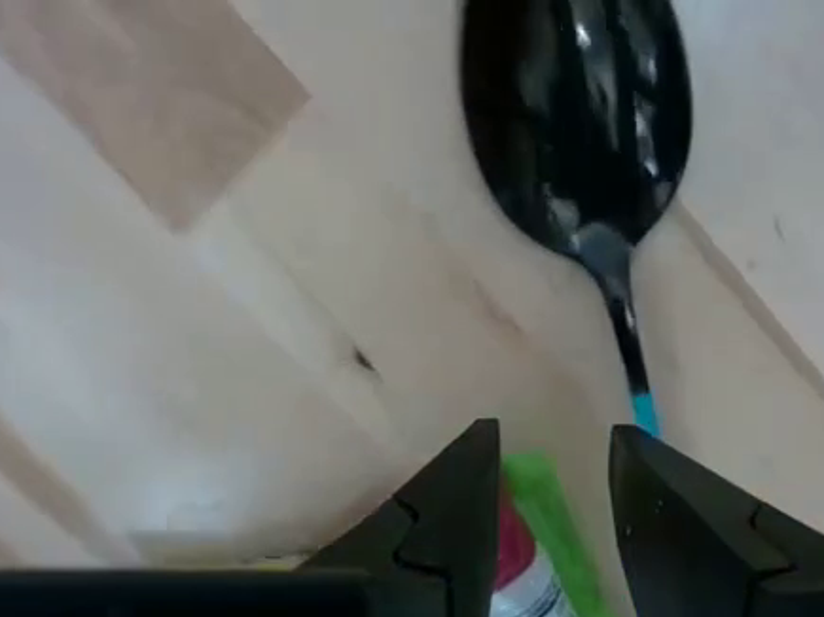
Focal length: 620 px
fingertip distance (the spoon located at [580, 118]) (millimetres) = 62
